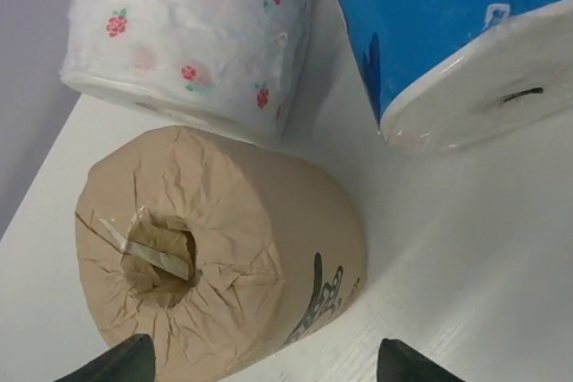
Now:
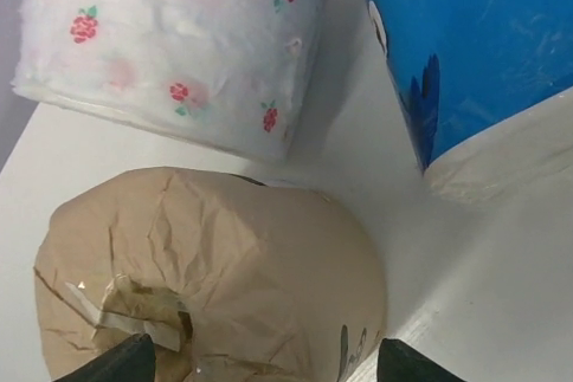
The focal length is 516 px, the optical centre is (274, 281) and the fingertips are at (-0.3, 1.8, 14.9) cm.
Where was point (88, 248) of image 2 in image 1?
[117, 190]
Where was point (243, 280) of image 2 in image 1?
[233, 205]
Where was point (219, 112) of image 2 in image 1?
[220, 89]
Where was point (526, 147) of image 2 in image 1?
[446, 99]
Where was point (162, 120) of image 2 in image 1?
[175, 94]
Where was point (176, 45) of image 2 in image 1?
[186, 36]
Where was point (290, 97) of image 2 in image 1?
[279, 80]
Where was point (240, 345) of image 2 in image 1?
[230, 254]
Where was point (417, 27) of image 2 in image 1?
[364, 12]
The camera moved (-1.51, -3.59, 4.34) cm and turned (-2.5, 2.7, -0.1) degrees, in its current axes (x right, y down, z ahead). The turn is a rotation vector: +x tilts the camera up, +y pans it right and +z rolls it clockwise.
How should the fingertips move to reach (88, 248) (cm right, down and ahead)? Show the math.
Same point in image 1: (117, 190)
Lens distortion: small
Without the rotation = (117, 190) rotated by (2.5, -2.7, 0.1) degrees = (89, 165)
Disparity in y = 165 - 248 = -83 px
Pixels from centre = 165 - 281 = -116 px
Depth = (focal length · move down - pixels from centre · move ahead) / disparity = (516 · (-3.59) - (-116) · 4.34) / (-83) = (-1852.44 - (-503.44)) / (-83) = -1349 / (-83) = 16.3 cm
Right of the camera = (x - centre x) · depth / focal length = (88 - 274) · 16.3 / 516 = -5.9 cm
Down from the camera = (y - centre y) · depth / focal length = (248 - 281) · 16.3 / 516 = -1.0 cm
Offset = (right, down, depth) - fingertips = (-5.9, -1.0, 16.3) - (-0.3, 1.8, 14.9) = (-5.6, -2.8, 1.4) cm
Is that point where the fingertips would close? no
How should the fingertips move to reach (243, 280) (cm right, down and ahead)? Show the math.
Same point in image 1: (233, 205)
Lens distortion: small
Without the rotation = (233, 205) rotated by (2.5, -2.7, 0.1) degrees = (208, 181)
Disparity in y = 181 - 280 = -99 px
Pixels from centre = 181 - 281 = -100 px
Depth = (focal length · move down - pixels from centre · move ahead) / disparity = (516 · (-3.59) - (-100) · 4.34) / (-99) = (-1852.44 - (-434)) / (-99) = -1418.44 / (-99) = 14.3 cm
Right of the camera = (x - centre x) · depth / focal length = (243 - 274) · 14.3 / 516 = -0.9 cm
Down from the camera = (y - centre y) · depth / focal length = (280 - 281) · 14.3 / 516 = 0.0 cm
Offset = (right, down, depth) - fingertips = (-0.9, 0.0, 14.3) - (-0.3, 1.8, 14.9) = (-0.6, -1.8, -0.6) cm
Is that point where the fingertips would close? maybe
